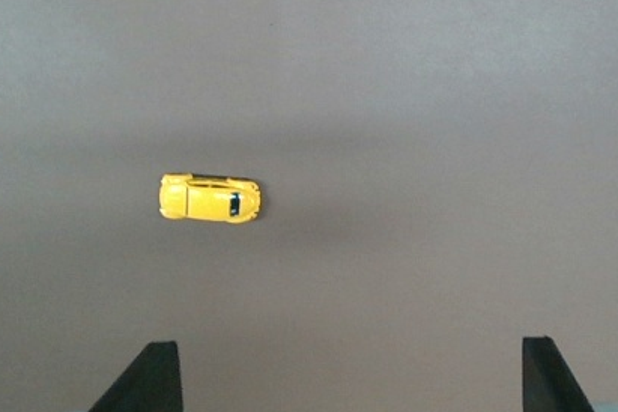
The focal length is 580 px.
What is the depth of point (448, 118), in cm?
61.2
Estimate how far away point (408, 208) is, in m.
0.62
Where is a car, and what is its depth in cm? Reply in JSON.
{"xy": [208, 199], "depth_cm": 59.5}
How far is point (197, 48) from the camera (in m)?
0.61
